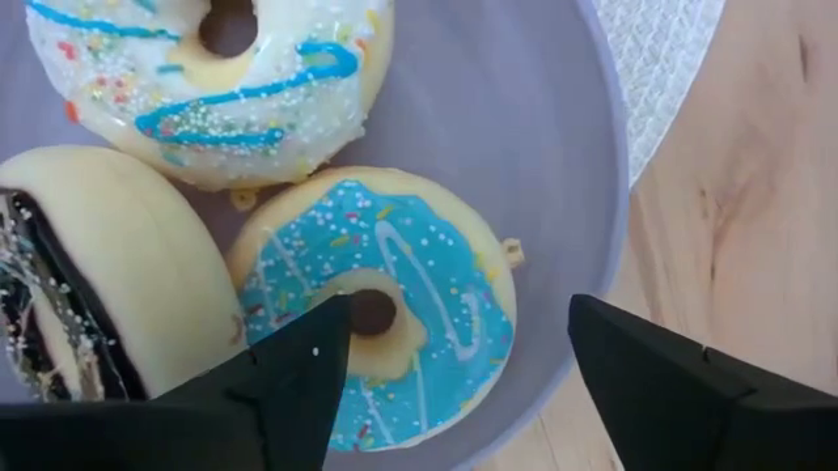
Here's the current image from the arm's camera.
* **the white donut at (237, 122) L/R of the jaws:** left
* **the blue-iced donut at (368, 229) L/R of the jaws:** left
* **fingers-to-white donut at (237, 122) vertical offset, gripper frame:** 4.7 cm up
